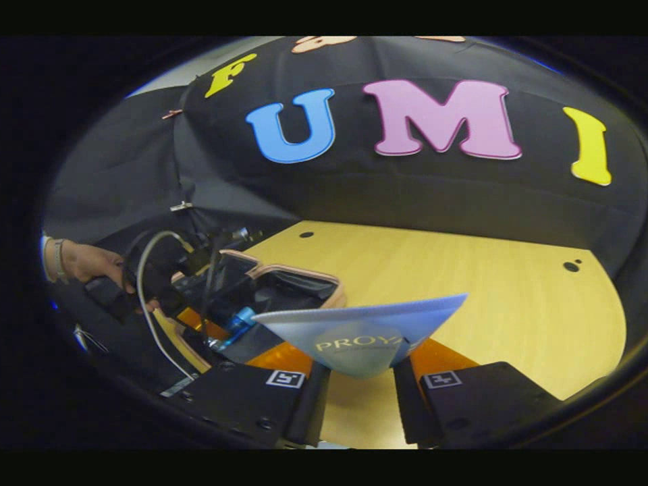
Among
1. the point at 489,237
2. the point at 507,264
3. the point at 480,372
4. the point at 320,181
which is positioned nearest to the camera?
the point at 480,372

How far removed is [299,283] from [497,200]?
56.7 cm

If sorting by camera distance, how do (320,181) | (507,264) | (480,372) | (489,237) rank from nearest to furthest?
(480,372) → (507,264) → (489,237) → (320,181)

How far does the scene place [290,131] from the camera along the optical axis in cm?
57.9

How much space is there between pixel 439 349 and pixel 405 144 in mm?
532

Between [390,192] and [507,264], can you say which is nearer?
[507,264]

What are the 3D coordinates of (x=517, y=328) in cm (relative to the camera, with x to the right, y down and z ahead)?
(33.5, 16.7, 19.5)

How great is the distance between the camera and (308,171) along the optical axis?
66.3 centimetres

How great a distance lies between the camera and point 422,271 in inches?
17.06

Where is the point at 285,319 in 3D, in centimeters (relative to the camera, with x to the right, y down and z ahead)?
(-1.5, 3.2, 7.0)

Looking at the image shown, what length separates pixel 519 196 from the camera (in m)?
0.331

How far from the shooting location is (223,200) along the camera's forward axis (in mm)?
739

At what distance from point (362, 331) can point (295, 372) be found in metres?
0.042

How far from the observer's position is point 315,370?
8.2cm

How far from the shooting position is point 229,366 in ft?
0.234

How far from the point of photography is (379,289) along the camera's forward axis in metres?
0.410

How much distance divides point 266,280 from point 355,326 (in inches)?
16.58

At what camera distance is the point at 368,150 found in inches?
20.12

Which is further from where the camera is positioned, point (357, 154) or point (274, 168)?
point (274, 168)

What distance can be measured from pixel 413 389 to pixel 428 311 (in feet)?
0.146

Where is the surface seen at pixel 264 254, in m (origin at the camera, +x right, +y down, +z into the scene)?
(-0.208, 0.040, 0.694)

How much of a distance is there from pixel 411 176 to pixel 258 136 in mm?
576
